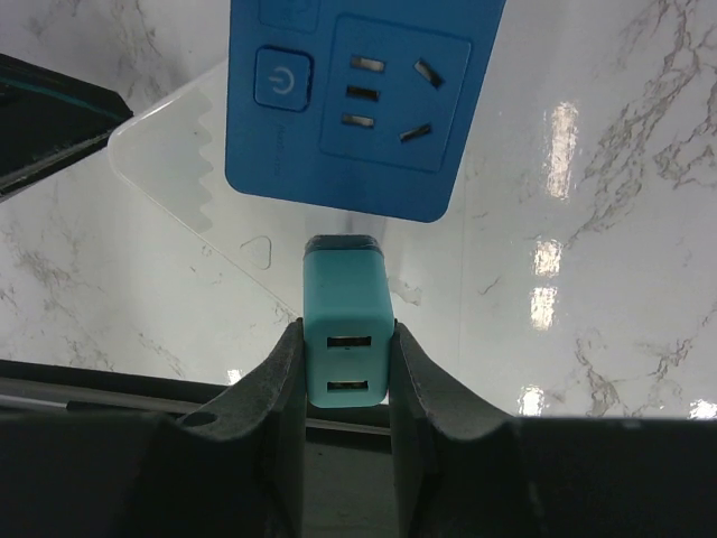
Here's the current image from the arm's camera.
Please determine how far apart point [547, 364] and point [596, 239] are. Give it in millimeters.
Roughly 69 millimeters in a straight line.
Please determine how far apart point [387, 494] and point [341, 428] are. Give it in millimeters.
Roughly 53 millimeters in a straight line.
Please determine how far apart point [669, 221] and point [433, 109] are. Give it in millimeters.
Roughly 135 millimeters in a straight line.
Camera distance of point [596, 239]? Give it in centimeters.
Its depth is about 19.2 centimeters.
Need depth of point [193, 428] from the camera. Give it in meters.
About 0.065 meters.
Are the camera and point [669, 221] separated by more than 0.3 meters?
no
